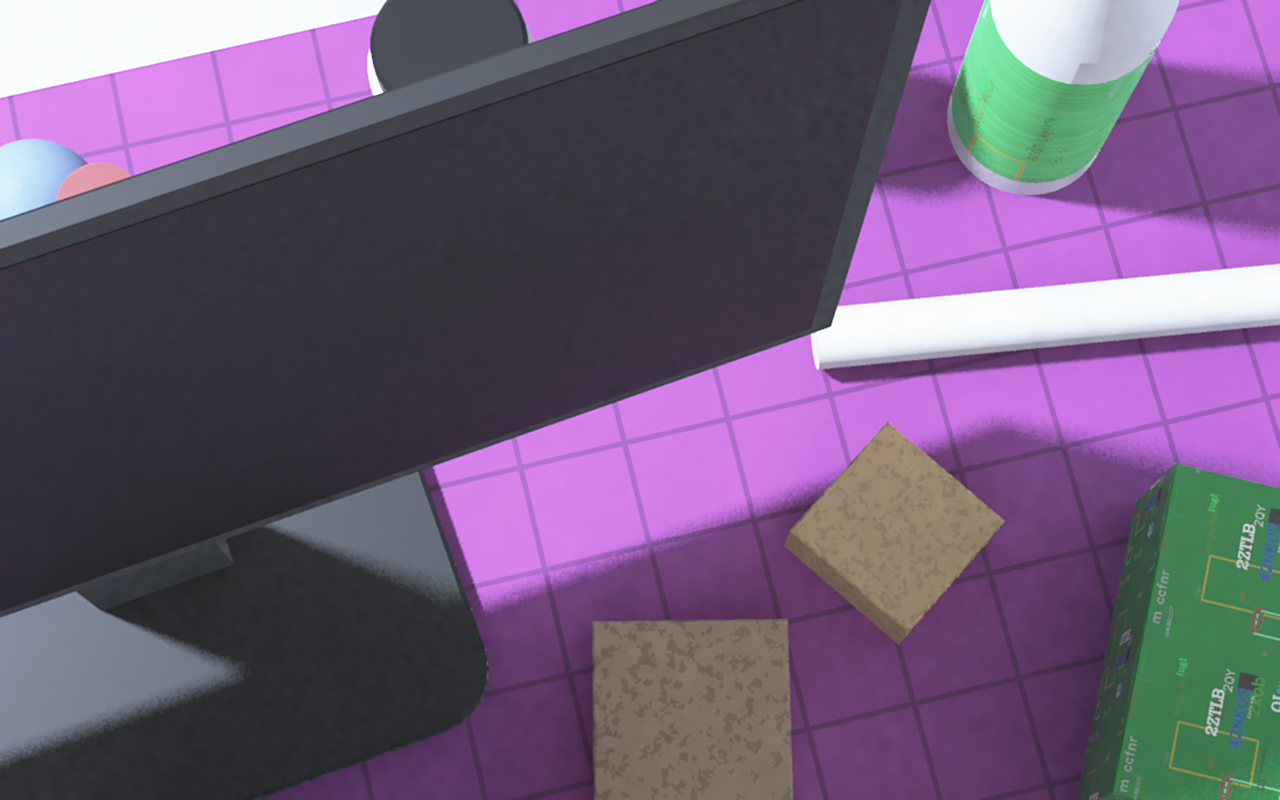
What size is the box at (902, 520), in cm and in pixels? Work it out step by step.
True span: about 6.4 cm
Endpoints: (839, 593), (945, 471)
Span in the image = sqrt((945 - 839)^2 + (593 - 471)^2) = 162 px
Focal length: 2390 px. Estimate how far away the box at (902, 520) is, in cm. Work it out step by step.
Distance = focal length * true span / span in the image = 2390 * 6.4 / 162 = 94.4 cm
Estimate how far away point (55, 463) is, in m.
0.704
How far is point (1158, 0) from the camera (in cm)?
85.0
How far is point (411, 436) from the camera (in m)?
0.819
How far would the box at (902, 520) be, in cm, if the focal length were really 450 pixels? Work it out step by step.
Distance = focal length * true span / span in the image = 450 * 6.4 / 162 = 17.8 cm
